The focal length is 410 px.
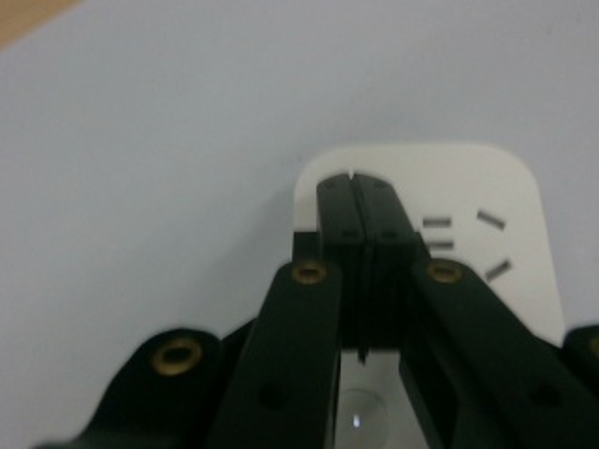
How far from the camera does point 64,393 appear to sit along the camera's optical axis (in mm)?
134

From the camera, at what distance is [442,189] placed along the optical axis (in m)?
0.112

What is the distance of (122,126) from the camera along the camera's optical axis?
6.74 inches

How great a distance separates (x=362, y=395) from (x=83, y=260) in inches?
4.47

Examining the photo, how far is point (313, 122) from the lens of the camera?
16.2cm

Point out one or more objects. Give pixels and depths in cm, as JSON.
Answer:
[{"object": "power strip", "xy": [506, 188], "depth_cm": 11.0}]

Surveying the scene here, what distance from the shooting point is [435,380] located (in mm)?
66

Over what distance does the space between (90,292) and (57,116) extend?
0.082 m

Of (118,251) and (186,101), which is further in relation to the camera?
(186,101)

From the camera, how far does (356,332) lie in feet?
0.281

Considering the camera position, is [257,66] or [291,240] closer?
[291,240]

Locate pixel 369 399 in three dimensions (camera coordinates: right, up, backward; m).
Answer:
(0.015, -0.037, -0.085)

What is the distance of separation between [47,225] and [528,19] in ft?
0.698

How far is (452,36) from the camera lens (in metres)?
0.170

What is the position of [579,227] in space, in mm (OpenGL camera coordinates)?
(97, -1, -134)

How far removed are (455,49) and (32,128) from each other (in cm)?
18.1

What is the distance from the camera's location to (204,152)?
0.528 ft
